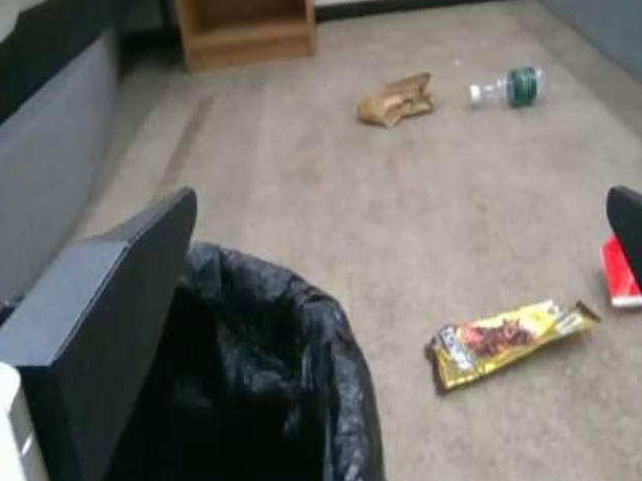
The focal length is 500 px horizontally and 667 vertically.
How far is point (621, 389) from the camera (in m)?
0.558
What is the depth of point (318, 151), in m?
1.069
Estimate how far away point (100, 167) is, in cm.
109.3
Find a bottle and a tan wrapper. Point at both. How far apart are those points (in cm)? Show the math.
Bottle: at (518, 88), depth ≈ 112.9 cm
Tan wrapper: at (474, 350), depth ≈ 61.0 cm
Offset in the image plane ≈ 39.2 cm
Depth offset = 112.9 − 61.0 = 51.9 cm
Distance = √(offset in the image plane² + depth offset²) = √(39.2² + 51.9²) = 65.0 cm
